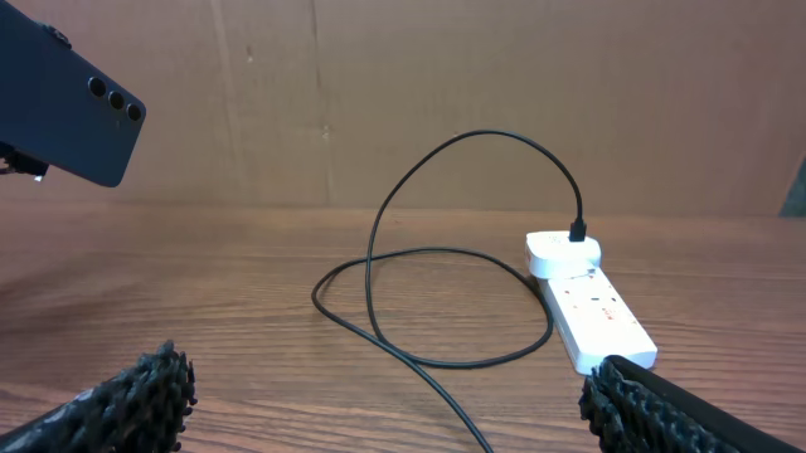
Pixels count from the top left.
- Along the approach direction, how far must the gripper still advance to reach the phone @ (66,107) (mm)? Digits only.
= 197
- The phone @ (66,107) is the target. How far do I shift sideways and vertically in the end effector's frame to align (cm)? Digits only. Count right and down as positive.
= -21.8, -3.1
